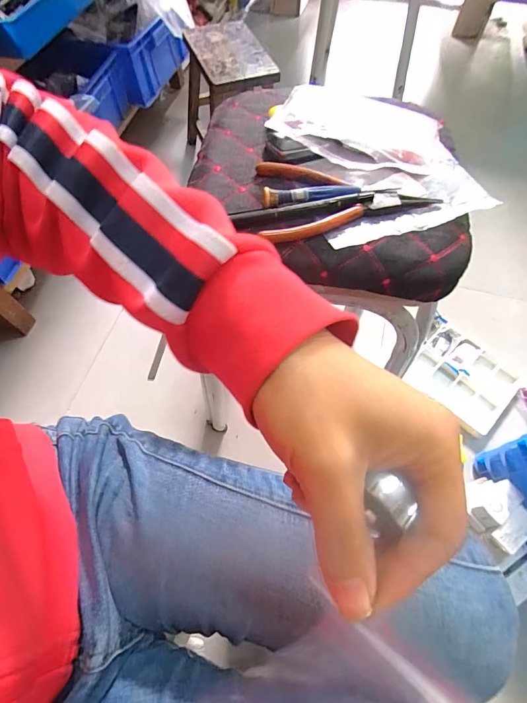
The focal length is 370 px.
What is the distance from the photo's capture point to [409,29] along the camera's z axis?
1.319 metres

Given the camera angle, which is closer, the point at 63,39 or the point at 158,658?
the point at 158,658

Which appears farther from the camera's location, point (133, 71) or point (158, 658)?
point (133, 71)

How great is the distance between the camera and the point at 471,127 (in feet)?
5.205

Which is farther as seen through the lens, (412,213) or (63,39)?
(63,39)

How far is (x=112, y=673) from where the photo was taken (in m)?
0.277

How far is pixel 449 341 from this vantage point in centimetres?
78.0

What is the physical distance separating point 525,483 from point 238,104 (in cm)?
67.0

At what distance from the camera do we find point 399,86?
1.640 metres

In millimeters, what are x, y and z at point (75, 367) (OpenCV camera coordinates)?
(-407, 35, 805)

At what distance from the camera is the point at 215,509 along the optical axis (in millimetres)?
278

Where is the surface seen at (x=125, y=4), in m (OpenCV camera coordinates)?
(-0.355, -0.895, 0.958)

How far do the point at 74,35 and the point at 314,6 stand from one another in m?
1.070

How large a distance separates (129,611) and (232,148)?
0.441 metres

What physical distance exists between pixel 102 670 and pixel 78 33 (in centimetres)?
128.0

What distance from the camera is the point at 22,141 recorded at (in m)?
0.182

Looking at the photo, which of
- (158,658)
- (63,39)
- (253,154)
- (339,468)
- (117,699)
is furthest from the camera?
(63,39)

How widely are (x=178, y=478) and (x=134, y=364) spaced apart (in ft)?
1.712

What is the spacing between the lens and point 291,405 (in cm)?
12.7

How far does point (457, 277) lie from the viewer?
1.086 feet

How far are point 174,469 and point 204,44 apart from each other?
3.455 ft

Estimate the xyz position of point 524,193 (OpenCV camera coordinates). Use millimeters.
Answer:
(832, -503, 1186)

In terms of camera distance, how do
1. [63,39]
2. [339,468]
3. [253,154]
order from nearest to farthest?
[339,468] < [253,154] < [63,39]
